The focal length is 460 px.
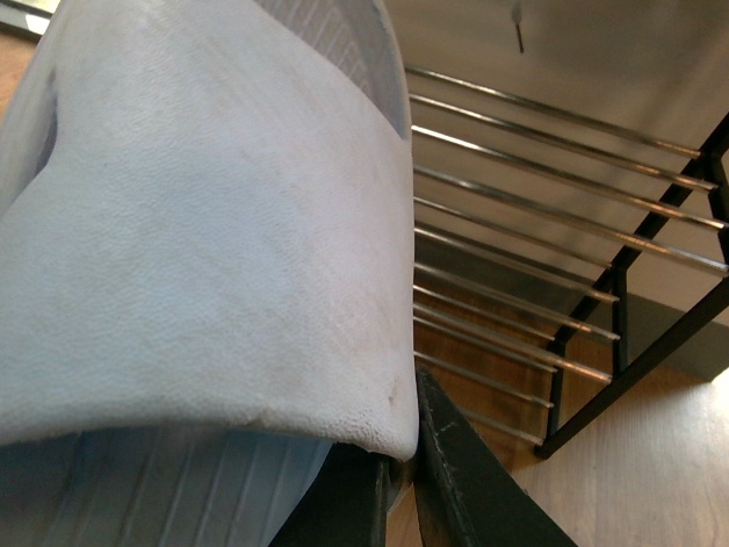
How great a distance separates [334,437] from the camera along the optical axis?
0.065 meters

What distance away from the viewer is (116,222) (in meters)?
0.060

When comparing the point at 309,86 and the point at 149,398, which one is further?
the point at 309,86

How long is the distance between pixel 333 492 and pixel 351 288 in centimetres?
2.9

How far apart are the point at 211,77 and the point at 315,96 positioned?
0.72 inches

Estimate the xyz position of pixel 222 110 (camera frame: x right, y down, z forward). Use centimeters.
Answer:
(-2.1, -2.4, 6.9)

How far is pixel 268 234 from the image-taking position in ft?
0.211

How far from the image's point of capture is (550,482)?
62.7 cm

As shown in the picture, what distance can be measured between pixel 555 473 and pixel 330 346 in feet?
2.250

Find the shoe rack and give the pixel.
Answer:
[536,215]

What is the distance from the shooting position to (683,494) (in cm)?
7.8

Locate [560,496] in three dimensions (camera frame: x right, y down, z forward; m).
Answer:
(0.263, 0.300, 0.615)

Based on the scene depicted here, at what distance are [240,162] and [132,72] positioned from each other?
0.074 ft

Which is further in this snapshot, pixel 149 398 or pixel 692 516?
pixel 692 516

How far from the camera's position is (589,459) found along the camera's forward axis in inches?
25.59

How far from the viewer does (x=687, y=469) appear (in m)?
0.077

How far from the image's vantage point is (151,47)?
0.233 ft
